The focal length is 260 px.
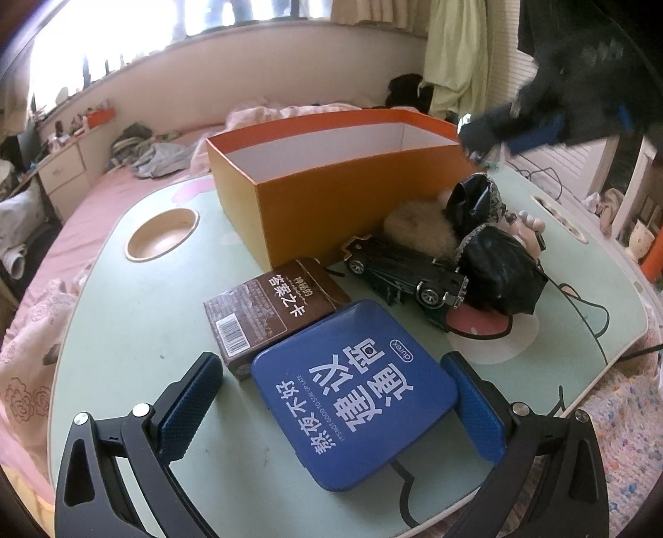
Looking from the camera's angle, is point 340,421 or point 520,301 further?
point 520,301

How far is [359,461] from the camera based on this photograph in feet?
0.217

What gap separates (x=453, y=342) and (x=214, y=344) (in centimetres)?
12.0

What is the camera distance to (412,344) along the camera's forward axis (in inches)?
3.80

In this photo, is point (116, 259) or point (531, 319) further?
point (116, 259)

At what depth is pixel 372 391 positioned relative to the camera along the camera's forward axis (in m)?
0.083

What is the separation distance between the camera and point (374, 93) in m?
1.163

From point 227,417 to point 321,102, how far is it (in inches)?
59.69

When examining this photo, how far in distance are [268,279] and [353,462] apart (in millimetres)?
89

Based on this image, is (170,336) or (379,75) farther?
(379,75)

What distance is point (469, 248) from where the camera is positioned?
0.125 metres

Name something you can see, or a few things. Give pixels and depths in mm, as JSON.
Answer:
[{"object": "dark toy car", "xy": [406, 269], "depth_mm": 125}, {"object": "brown card box", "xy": [278, 306], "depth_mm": 110}, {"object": "pale green table", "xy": [124, 331], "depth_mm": 112}, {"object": "blue tin", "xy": [356, 393], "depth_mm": 83}, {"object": "black pouch", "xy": [497, 269], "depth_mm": 116}]

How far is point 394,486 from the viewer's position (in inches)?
2.89

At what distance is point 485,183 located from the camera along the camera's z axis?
12.9 centimetres

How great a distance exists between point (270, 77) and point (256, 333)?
1.484 metres

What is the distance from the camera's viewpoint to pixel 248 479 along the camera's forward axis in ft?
0.241

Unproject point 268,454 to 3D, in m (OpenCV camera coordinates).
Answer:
(-0.024, 0.068, 0.082)

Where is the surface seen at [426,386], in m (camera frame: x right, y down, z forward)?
(0.035, 0.038, 0.084)
